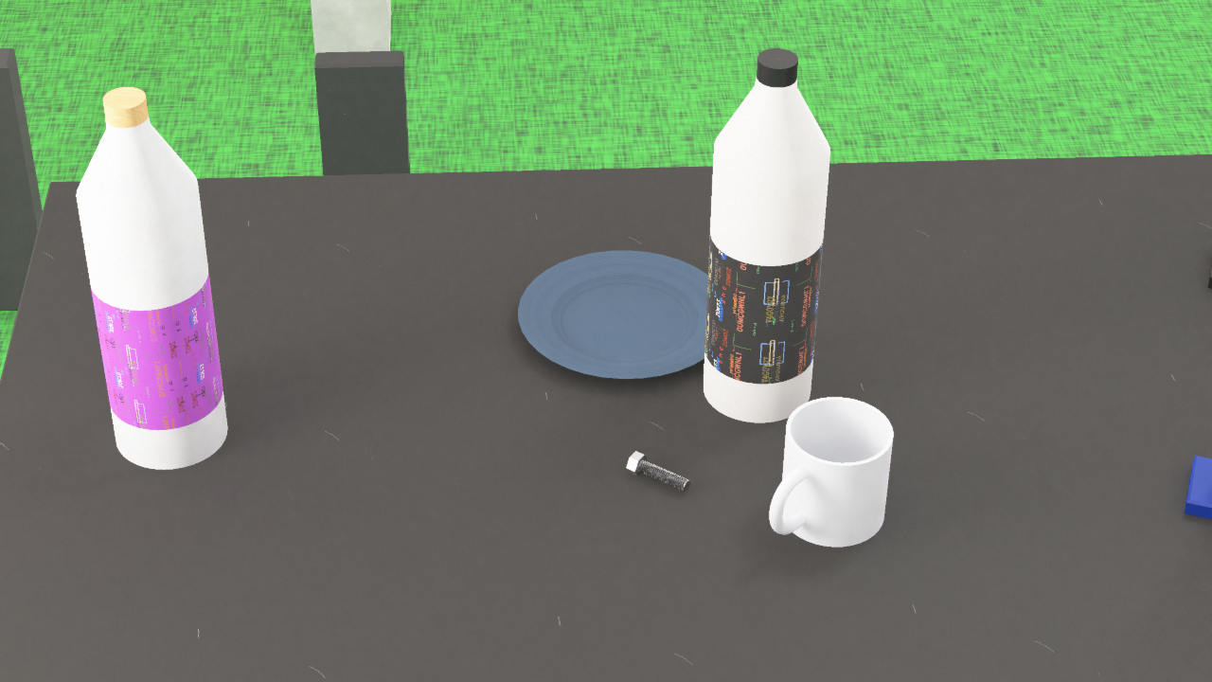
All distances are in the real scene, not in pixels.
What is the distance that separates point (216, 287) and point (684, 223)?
42.1 cm

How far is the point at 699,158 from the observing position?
3590mm

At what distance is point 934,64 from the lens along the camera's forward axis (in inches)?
150.78

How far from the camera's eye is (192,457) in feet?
5.750

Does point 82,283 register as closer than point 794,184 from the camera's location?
No

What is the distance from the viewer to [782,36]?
390.2cm

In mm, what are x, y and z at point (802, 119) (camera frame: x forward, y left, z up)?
(1663, -146, 164)

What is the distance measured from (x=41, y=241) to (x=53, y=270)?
49mm

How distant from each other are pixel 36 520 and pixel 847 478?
614mm

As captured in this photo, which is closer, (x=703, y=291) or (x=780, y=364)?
(x=780, y=364)

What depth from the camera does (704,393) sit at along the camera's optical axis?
1830mm

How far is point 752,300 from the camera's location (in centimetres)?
173.1

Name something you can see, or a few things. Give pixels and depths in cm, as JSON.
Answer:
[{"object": "plate", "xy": [617, 314], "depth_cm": 191.1}, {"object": "bottle", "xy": [151, 292], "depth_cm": 164.9}]

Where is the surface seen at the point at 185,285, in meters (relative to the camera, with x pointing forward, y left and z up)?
(1.662, 0.312, 0.041)

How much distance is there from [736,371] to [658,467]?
104mm

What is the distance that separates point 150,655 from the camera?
1593mm

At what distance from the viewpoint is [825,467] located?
5.392 ft
